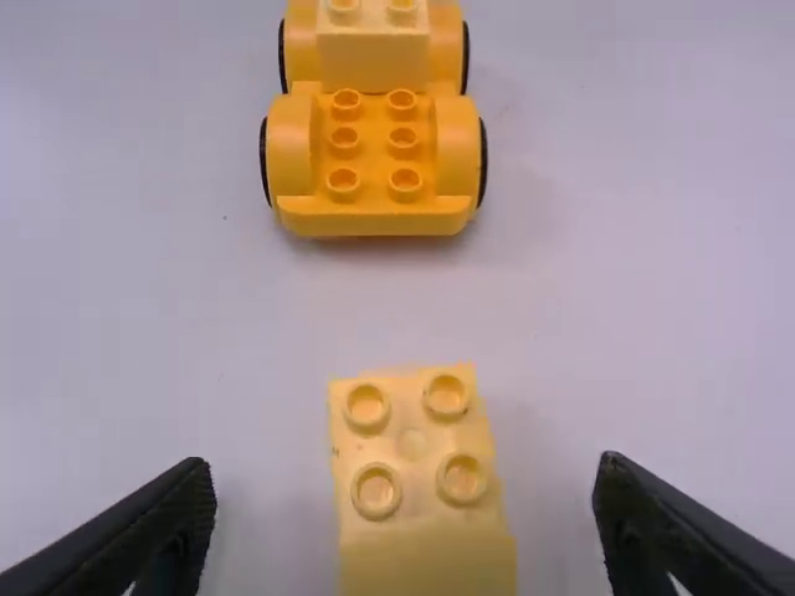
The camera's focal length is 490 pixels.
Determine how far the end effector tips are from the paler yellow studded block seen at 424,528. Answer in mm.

11 mm

